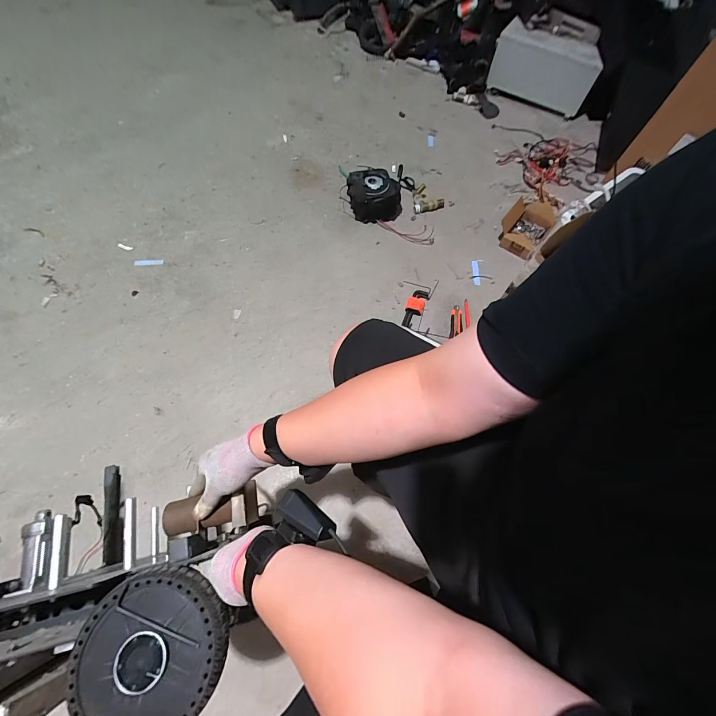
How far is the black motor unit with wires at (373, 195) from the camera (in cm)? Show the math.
Opposite edges: (346, 194), (401, 194)
Real span ~ 19.6 cm
Span in pixels = 401 - 346 = 55 px
Focal length ~ 330 px
Depth = focal length * real span / span in pixels = 330 * 19.6 / 55 = 117.6 cm
